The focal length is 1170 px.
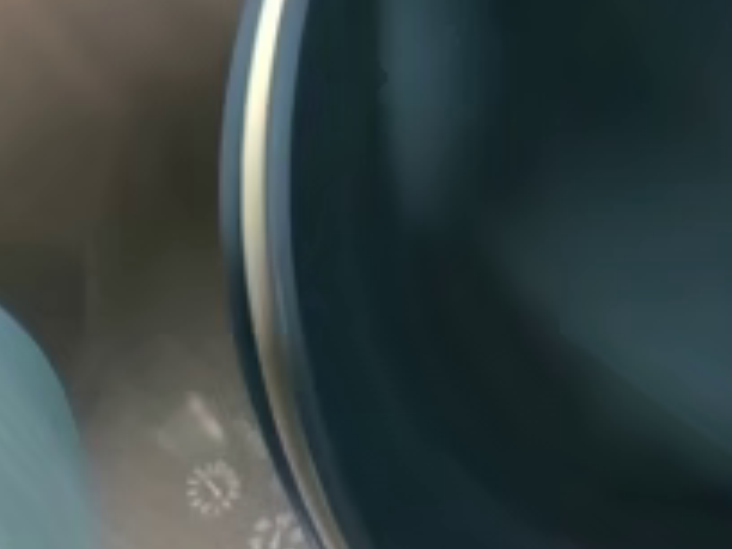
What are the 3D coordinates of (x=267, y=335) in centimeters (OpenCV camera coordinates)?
(-1.0, 0.6, 12.1)

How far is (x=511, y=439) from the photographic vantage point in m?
0.190

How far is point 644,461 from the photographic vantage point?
20.0 centimetres

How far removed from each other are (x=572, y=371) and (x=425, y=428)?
0.100ft

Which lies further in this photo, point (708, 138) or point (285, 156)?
point (708, 138)

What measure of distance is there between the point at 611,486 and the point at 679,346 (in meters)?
0.026

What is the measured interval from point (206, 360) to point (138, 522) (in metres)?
0.031

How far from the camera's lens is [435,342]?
186mm

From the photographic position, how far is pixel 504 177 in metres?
0.194

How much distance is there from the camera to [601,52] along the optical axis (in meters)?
0.199

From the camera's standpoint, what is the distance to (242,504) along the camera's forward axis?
0.209 meters

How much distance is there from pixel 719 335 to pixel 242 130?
112 mm

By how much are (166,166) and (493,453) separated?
73mm

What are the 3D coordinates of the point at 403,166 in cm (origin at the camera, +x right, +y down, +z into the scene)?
(0.5, -1.6, 18.3)

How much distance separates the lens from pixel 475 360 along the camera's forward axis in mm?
190

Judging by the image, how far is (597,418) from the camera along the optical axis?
0.198 metres

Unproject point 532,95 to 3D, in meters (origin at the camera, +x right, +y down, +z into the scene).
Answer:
(0.025, -0.028, 0.195)

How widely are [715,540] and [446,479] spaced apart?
4.9cm

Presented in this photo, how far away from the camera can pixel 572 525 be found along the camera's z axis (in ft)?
0.627

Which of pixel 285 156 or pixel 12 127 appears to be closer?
pixel 285 156

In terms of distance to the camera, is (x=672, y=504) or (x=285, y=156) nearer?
(x=285, y=156)
